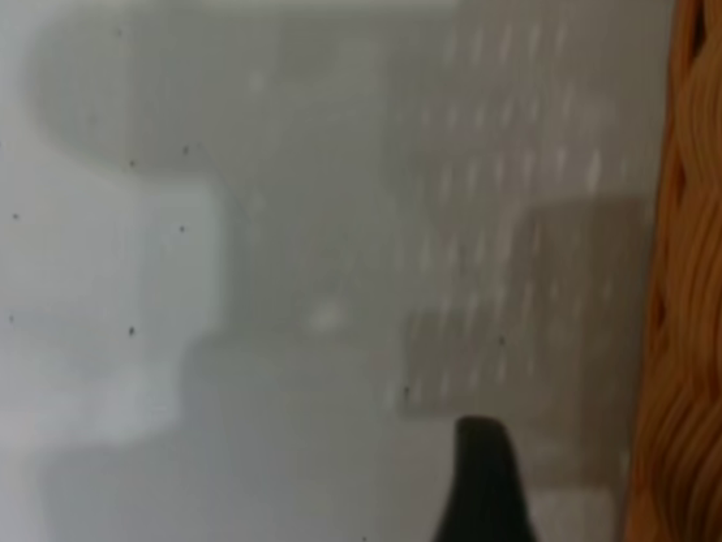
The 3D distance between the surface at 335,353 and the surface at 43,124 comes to 7.2 centimetres.
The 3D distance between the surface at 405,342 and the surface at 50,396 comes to 7.2 centimetres.
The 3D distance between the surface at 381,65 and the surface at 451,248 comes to 4.0 centimetres.
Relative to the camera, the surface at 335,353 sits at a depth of 16.8 centimetres.
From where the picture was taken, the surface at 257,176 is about 16.2 centimetres away.
